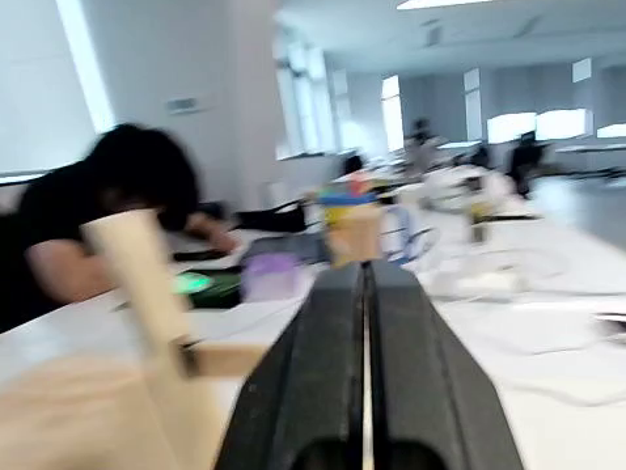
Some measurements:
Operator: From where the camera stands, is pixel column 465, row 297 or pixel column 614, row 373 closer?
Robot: pixel column 614, row 373
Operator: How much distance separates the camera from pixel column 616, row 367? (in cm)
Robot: 44.7 centimetres
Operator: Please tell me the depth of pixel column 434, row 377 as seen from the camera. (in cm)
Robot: 5.8 centimetres
